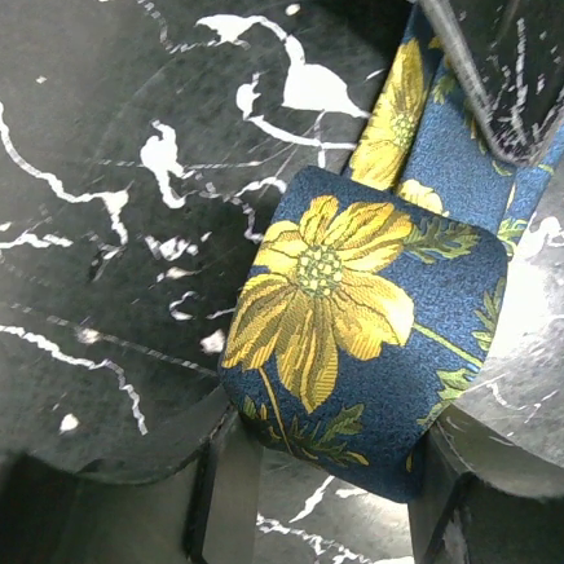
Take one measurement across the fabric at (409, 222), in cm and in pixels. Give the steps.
Physical size ≈ 4.5 cm
Edge pixels: (297, 175), (506, 263)
Apparent size = √((506 − 297)² + (263 − 175)²) = 227 px
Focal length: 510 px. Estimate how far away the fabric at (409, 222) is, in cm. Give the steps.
Distance from the camera = focal length × physical size / apparent size = 510 × 4.5 / 227 = 10.1 cm
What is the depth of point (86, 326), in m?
0.146
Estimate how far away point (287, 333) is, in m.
0.095
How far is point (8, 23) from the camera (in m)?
0.136
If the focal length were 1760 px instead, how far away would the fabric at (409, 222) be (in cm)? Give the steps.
Distance from the camera = focal length × physical size / apparent size = 1760 × 4.5 / 227 = 34.9 cm
